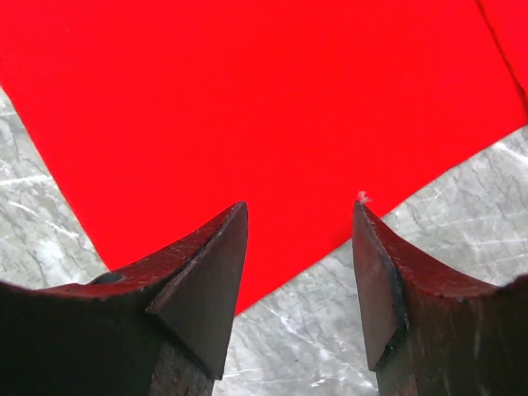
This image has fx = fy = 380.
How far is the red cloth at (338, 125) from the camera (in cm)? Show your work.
True span ≈ 31.1 cm
Opposite edges: (26, 125), (522, 125)
Span in the image = 522 − 26 = 496 px
Depth = focal length × true span ÷ span in the image = 380 × 31.1 ÷ 496 = 23.8 cm
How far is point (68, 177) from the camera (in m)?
0.229
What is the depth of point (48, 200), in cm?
23.0
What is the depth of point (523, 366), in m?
0.035
